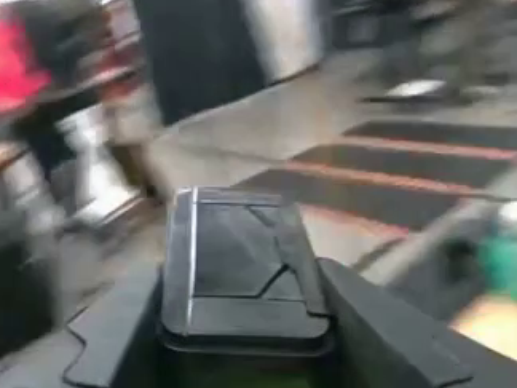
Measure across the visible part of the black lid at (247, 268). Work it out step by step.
True size: about 2.9 cm
Opposite edges: (165, 265), (316, 272)
Size in pixels = sqrt((316 - 165)^2 + (272 - 265)^2) = 151 px
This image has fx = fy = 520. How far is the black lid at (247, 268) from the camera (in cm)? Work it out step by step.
Distance = focal length * true size / size in pixels = 520 * 2.9 / 151 = 10.0 cm
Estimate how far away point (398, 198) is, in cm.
276.3
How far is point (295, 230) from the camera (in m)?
0.110
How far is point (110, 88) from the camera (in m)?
3.099
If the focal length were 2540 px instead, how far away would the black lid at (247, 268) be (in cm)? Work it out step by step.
Distance = focal length * true size / size in pixels = 2540 * 2.9 / 151 = 48.8 cm
